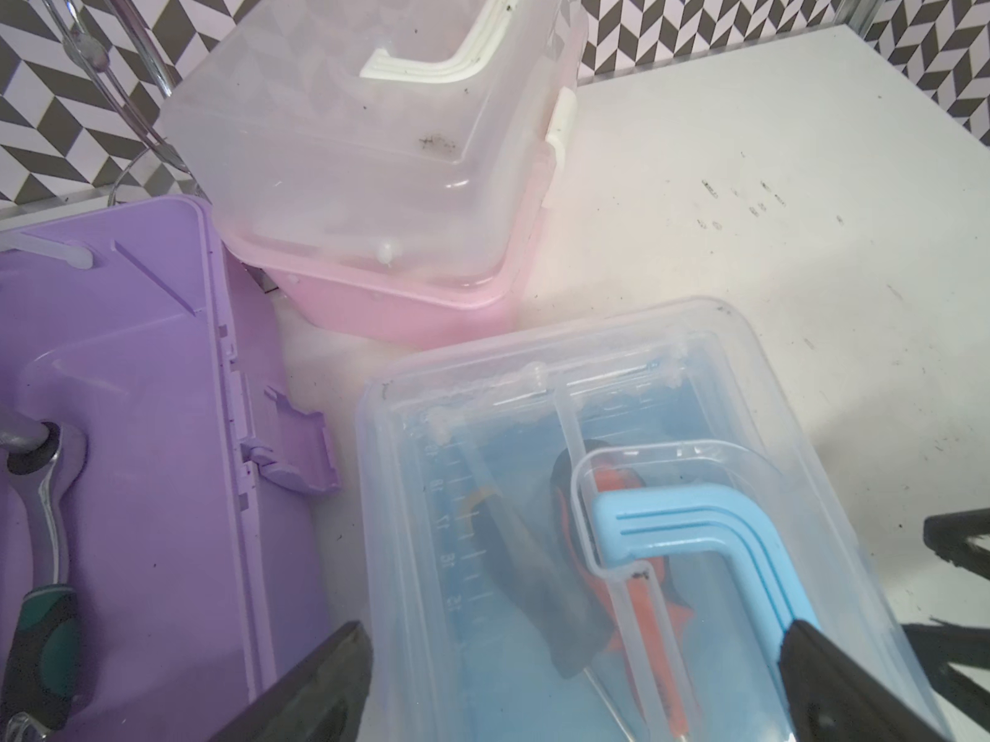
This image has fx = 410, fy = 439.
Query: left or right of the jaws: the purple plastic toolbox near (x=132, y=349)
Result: left
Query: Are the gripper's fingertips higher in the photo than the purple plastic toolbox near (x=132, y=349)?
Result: no
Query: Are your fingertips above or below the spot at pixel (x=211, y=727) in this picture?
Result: above
